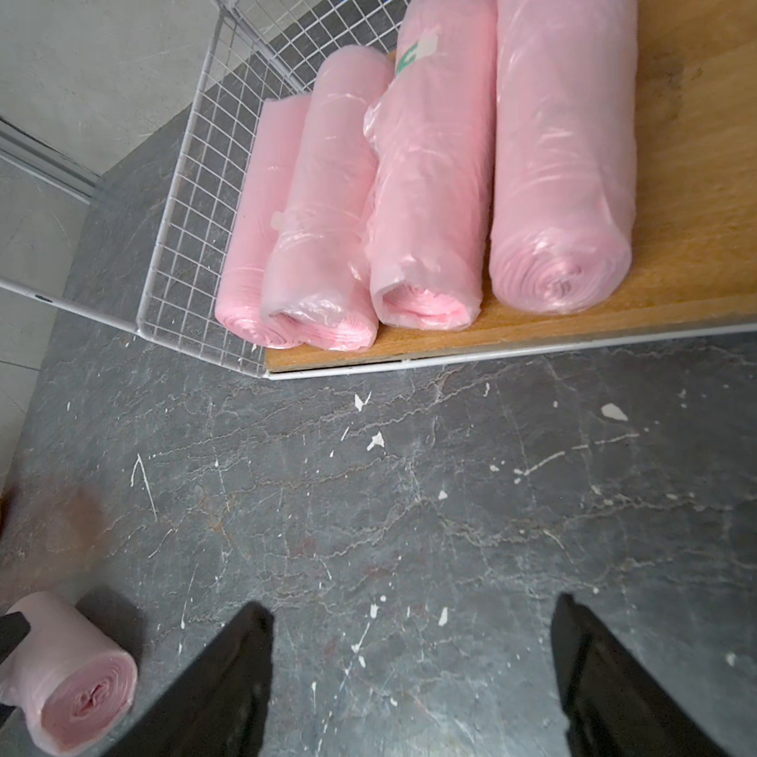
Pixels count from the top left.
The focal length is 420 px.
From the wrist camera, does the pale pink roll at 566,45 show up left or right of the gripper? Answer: Right.
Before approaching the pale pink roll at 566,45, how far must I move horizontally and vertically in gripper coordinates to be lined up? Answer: 0.046 m right, 0.117 m up.
